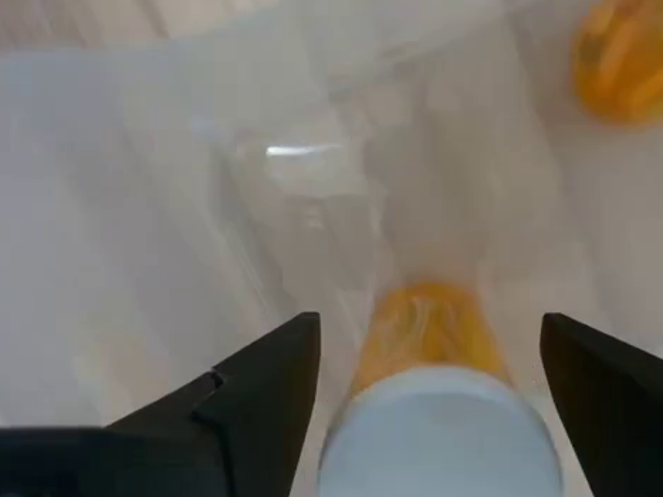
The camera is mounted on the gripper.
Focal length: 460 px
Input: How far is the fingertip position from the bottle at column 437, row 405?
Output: That's about 1.1 inches.
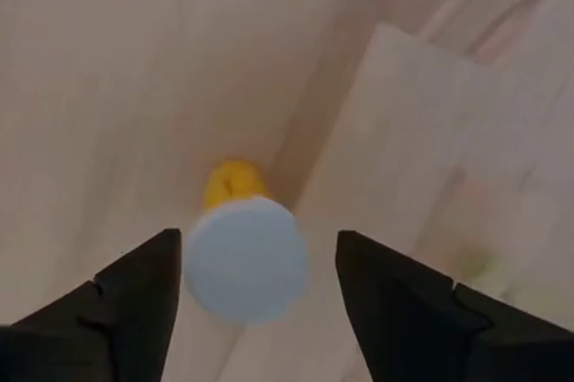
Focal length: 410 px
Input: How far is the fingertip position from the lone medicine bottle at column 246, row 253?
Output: That's about 1.0 inches.
